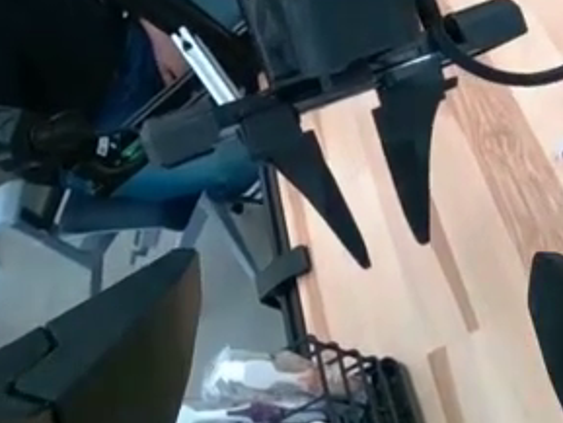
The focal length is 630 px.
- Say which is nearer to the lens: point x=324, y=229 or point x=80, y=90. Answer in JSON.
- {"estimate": "point x=324, y=229"}
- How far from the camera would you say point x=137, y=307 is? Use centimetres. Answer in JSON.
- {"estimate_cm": 8.3}
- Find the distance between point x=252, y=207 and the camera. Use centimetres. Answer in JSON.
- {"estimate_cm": 193.6}
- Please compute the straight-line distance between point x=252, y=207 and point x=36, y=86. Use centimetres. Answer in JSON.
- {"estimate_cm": 79.4}
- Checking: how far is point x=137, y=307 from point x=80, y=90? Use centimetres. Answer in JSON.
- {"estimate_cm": 136.3}
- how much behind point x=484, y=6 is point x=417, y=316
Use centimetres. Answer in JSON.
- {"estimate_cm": 18.7}
